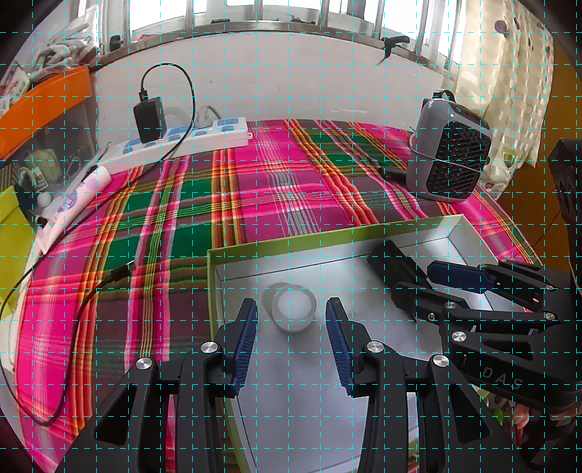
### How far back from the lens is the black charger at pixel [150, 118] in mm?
239 mm

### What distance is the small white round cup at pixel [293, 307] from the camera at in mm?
132 mm

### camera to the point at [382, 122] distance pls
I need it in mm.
496 mm

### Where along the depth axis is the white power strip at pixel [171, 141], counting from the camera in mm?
263 mm

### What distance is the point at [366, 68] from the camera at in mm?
379 mm

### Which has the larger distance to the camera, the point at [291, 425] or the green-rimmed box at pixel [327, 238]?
the green-rimmed box at pixel [327, 238]

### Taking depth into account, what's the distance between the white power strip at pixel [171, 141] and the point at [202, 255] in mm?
209 mm

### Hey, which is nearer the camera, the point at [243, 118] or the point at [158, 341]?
the point at [158, 341]

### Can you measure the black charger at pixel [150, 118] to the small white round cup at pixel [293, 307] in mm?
323 mm

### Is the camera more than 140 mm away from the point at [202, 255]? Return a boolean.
true

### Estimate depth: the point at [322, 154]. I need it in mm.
300 mm

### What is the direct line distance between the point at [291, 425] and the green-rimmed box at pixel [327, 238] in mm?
124 mm

